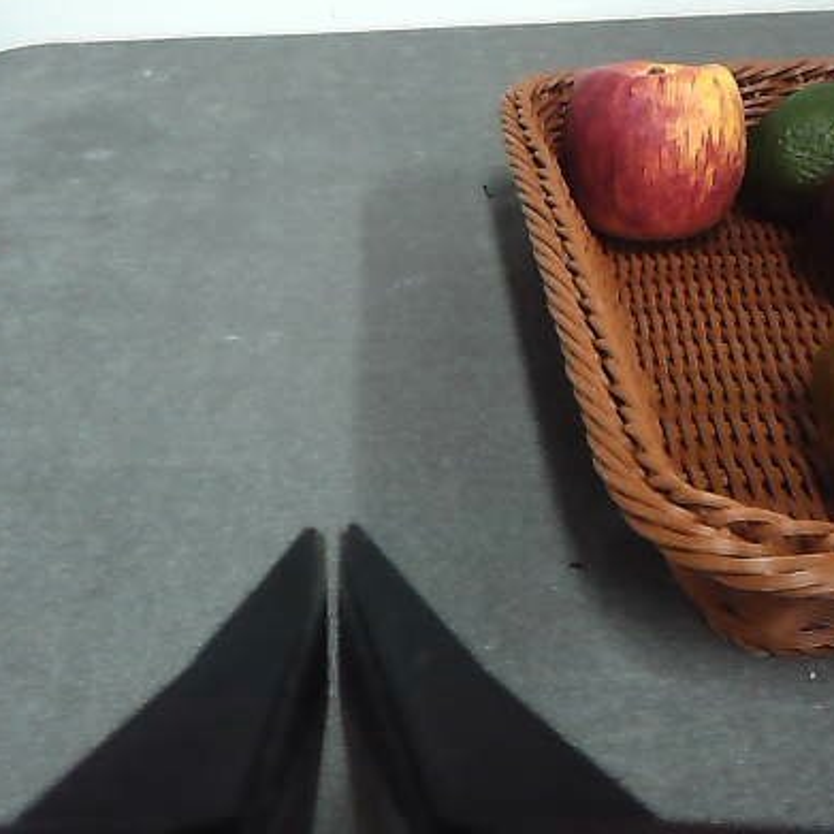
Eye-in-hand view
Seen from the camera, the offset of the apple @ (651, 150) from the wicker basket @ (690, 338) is 7 mm left, 70 mm up and 21 mm forward.
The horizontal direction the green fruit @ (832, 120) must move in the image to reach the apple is left.
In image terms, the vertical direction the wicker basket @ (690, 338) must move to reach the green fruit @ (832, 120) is up.
